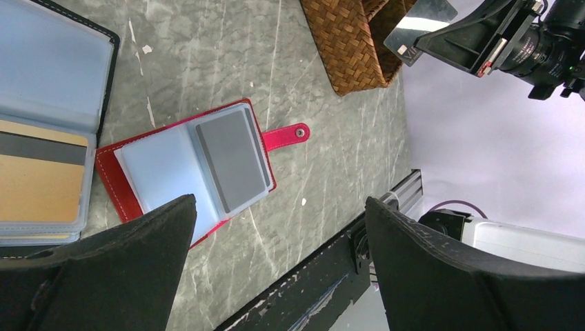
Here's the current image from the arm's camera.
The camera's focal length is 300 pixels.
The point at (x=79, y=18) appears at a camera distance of 0.190 m.
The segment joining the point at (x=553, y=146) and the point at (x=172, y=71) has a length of 0.699 m.
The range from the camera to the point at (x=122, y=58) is 0.219 m.
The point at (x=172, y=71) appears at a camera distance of 0.249 m.
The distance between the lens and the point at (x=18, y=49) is 0.166 m.
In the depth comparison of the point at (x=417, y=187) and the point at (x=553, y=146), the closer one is the point at (x=553, y=146).
